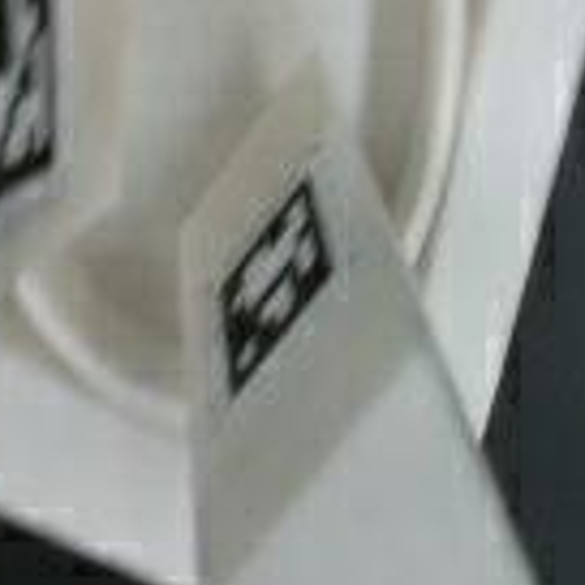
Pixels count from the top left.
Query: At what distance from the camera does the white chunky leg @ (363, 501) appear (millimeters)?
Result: 85 millimeters.
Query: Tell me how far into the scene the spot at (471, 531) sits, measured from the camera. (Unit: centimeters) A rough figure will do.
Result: 9 centimeters.
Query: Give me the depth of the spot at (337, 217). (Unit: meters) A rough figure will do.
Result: 0.11 meters.
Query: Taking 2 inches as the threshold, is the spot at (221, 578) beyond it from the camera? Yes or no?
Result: Yes.
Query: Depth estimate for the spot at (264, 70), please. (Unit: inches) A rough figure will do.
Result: 6 inches.
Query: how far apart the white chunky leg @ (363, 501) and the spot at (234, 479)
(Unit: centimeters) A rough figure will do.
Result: 2 centimeters.
